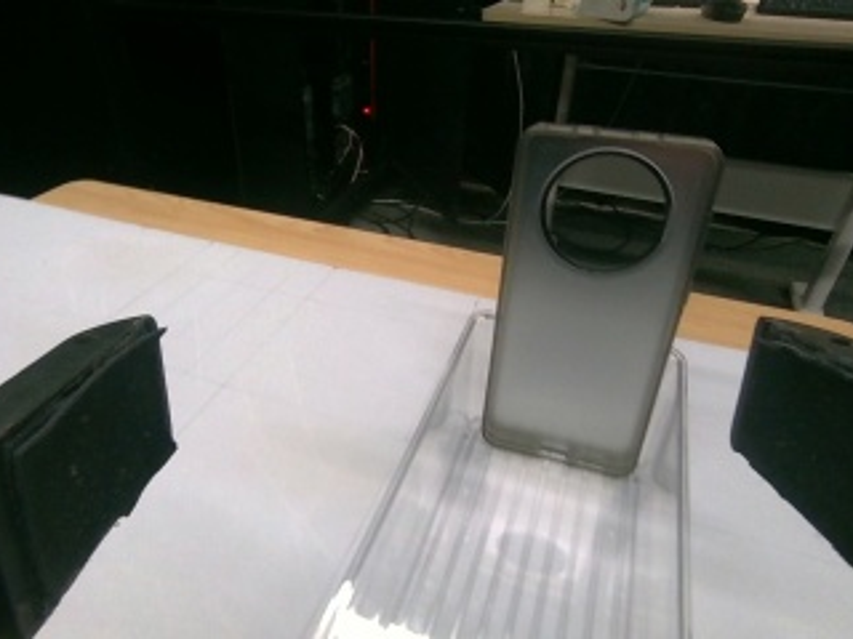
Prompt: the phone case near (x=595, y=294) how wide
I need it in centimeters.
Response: 7.9 cm

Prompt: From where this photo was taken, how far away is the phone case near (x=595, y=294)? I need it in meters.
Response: 0.260 m

